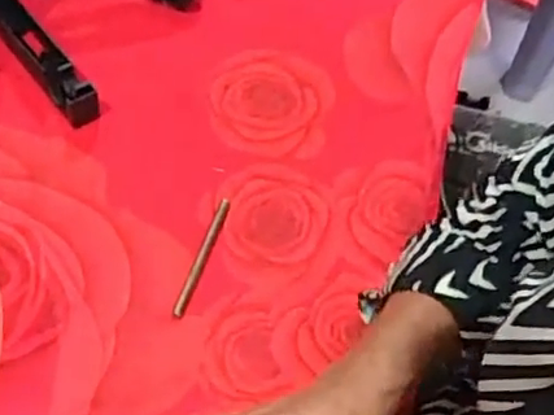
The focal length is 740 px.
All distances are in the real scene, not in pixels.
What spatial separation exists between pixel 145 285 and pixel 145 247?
3.3cm

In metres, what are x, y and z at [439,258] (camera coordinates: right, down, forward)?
(0.086, 0.028, 0.409)

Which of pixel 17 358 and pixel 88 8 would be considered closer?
pixel 17 358

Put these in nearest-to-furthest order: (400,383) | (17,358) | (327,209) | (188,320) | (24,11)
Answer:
(400,383), (17,358), (188,320), (327,209), (24,11)

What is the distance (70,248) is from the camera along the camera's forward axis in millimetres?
501

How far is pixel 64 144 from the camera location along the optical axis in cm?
56.1

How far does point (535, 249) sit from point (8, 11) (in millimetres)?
449

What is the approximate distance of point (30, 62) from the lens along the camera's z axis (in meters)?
0.585

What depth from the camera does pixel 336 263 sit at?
515 millimetres

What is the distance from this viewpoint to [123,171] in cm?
54.6

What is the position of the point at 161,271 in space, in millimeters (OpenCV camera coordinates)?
(-79, 44, 496)

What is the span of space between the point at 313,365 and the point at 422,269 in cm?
10.5

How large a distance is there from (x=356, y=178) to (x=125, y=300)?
0.194 metres

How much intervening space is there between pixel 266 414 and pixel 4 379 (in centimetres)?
18.2

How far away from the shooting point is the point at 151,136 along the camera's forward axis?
0.572 metres

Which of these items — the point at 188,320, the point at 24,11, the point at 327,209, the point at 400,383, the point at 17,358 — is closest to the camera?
the point at 400,383

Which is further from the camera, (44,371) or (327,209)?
(327,209)

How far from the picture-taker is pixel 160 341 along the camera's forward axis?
0.463m

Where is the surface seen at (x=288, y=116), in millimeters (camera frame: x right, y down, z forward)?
(8, -71, 592)

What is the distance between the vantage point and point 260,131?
581 millimetres

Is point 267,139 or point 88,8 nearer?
point 267,139

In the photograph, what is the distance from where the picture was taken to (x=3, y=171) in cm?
53.5

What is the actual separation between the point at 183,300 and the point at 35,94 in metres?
0.218
